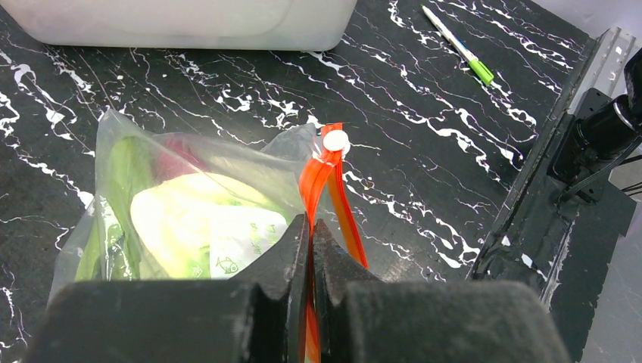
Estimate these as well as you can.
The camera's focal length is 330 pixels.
<question>what is distance of the spot at (531, 60) to the camera
[inches]</question>
<answer>20.2</answer>
<question>From the camera's point of view, is the spot at (171, 122) more than 40in away?</question>
<answer>nope</answer>
<question>Out of the spot at (109, 98) and the spot at (35, 228), which one is the farther away?</question>
<answer>spot at (109, 98)</answer>
